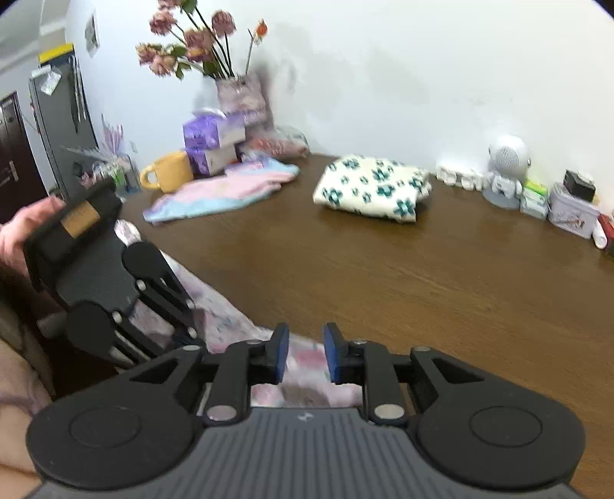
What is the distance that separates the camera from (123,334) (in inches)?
7.50

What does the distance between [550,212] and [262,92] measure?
785mm

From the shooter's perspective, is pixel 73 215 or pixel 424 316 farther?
pixel 424 316

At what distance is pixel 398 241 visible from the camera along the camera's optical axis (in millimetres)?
389

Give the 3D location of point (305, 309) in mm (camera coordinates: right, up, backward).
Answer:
(-2, -53, -310)

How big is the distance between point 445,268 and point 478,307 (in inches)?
2.86

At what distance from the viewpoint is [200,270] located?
1.260ft

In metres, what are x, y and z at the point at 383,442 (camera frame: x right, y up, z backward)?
(0.014, -0.034, -0.044)

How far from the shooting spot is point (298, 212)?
1.574 ft

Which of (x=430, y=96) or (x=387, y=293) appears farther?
(x=430, y=96)

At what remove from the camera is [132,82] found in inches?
44.47

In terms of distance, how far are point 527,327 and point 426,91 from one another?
0.487 m

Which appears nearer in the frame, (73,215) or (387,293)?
(73,215)

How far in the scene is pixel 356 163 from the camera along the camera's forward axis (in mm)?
472

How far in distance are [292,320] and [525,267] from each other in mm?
325

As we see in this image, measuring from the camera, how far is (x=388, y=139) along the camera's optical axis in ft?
1.975

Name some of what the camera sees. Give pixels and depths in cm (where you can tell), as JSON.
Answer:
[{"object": "yellow mug", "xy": [169, 171], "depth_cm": 61.5}, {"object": "floral garment", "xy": [303, 369]}]

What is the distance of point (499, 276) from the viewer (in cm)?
31.0
